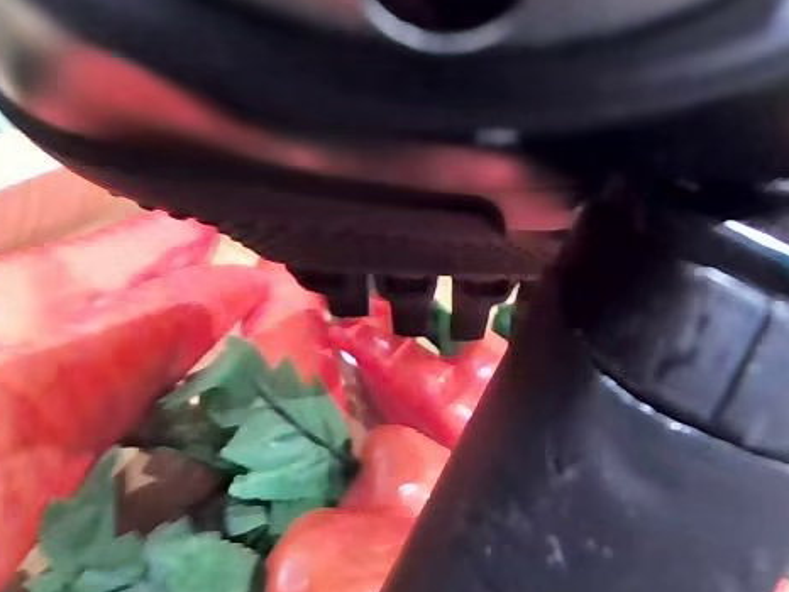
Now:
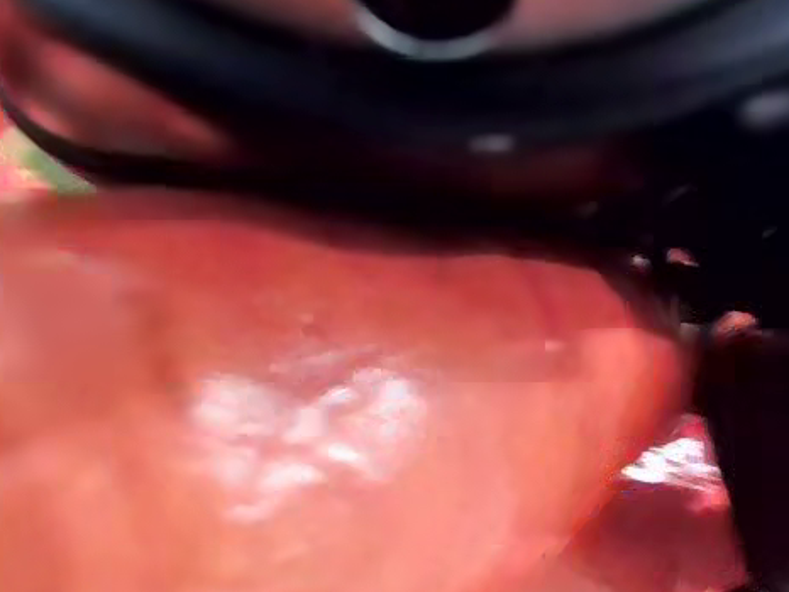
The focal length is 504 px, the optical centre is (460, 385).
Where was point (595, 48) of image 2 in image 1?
on the gripper
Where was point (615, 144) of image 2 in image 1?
on the gripper
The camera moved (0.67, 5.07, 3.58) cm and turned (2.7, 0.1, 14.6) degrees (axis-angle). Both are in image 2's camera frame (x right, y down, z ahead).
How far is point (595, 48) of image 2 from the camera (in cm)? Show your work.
Same point in image 1: it moves with the camera, so can't triangulate
Depth by eye ≈ 4.4 cm
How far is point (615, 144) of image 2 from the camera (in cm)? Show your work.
Same point in image 1: it moves with the camera, so can't triangulate
Depth by eye ≈ 5.0 cm
